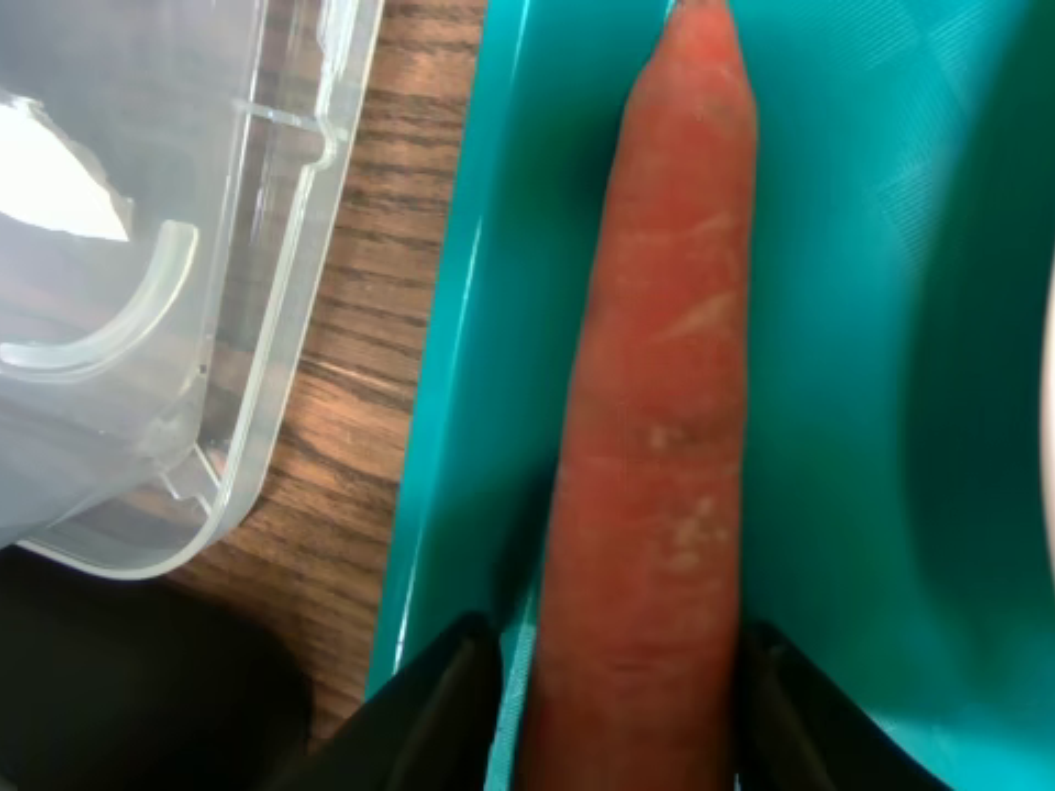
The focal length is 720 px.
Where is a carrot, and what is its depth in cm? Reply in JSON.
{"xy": [638, 622], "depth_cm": 7.6}
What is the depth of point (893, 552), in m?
0.091
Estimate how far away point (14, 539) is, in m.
0.111
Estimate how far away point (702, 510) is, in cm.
7.8
